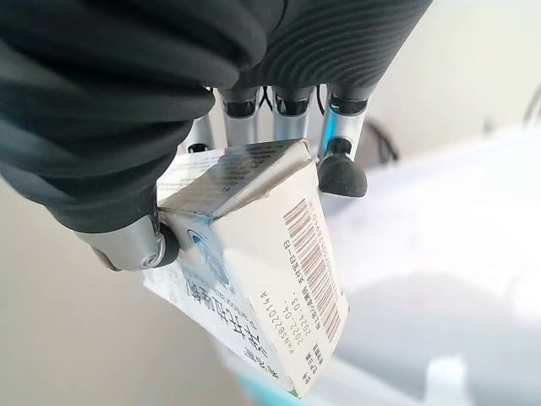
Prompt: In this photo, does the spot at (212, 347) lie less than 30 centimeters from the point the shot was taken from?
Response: no

